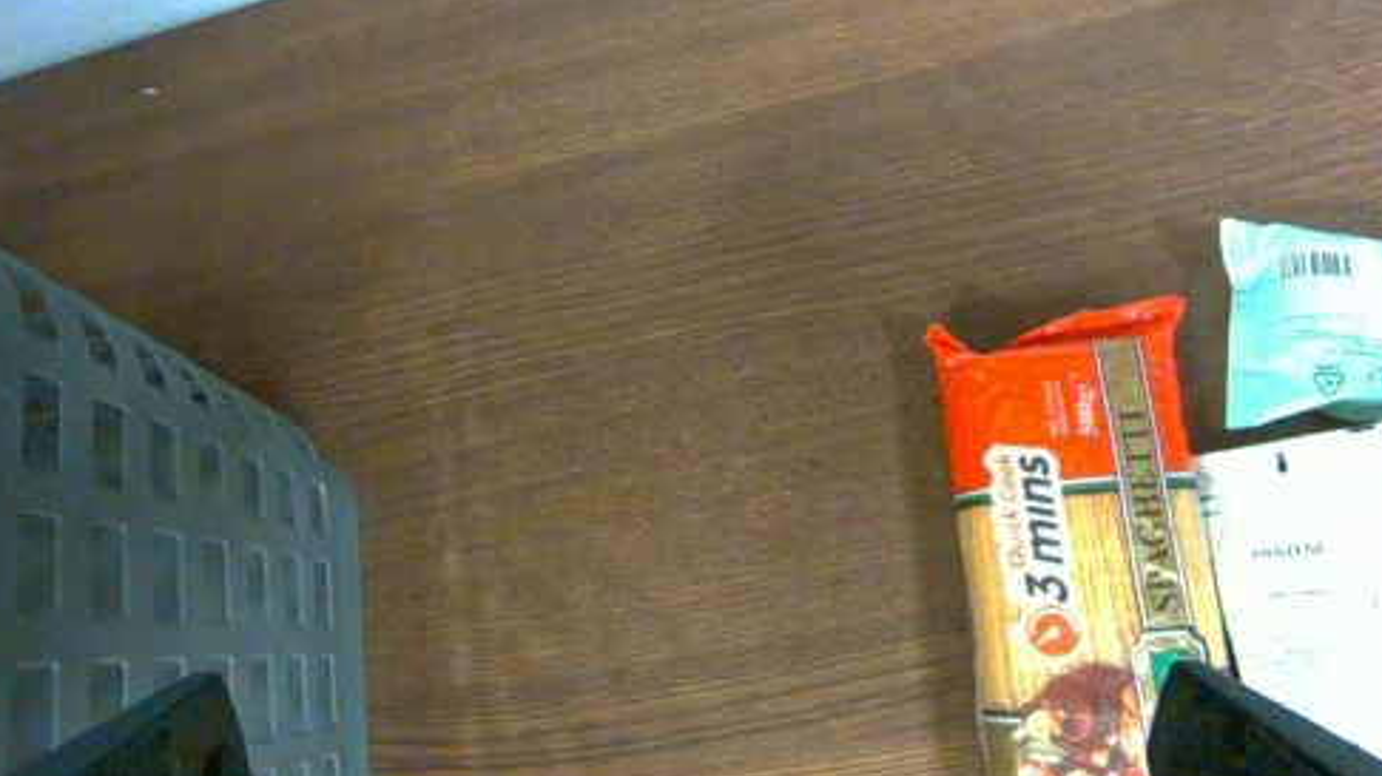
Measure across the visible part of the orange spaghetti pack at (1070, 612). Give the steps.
Actual size ≈ 8.0 cm
Opposite edges: (976, 625), (1216, 594)
Size in pixels = √((1216 - 976)² + (625 - 594)²) = 242 px
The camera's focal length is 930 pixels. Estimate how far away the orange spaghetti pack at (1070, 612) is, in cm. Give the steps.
Depth = focal length · actual size / size in pixels = 930 · 8.0 / 242 = 30.7 cm
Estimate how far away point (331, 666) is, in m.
0.36
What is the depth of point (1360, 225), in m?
0.36
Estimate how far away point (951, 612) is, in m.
0.35
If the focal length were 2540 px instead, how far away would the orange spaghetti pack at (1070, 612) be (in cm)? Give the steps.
Depth = focal length · actual size / size in pixels = 2540 · 8.0 / 242 = 84.0 cm
